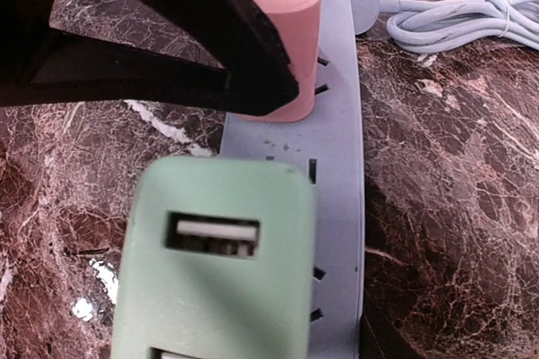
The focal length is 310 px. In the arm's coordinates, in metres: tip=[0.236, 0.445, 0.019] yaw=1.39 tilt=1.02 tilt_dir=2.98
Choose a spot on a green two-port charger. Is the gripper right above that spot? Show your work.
Green two-port charger: at (216, 273)
Going straight down, the gripper lands at: (279, 300)
Error right in the image ≈ -0.009 m
Error up in the image ≈ 0.001 m
Image right, in the arm's axes = (cos(yaw), sin(yaw)) = (cos(1.39), sin(1.39)) = (0.180, 0.984)
Image up, in the arm's axes = (-sin(yaw), cos(yaw)) = (-0.984, 0.180)
Move = error right · image right + error up · image up = -0.009 · (0.180, 0.984) + 0.001 · (-0.984, 0.180) = (-0.003, -0.009) m
Goal = tip + move = (0.236, 0.445) + (-0.003, -0.009) = (0.233, 0.436) m
Distance to move = √((-0.003)² + (-0.009)²) = 0.009 m
Lined up (within 0.02 m)? 0.009 < 0.02, so yes
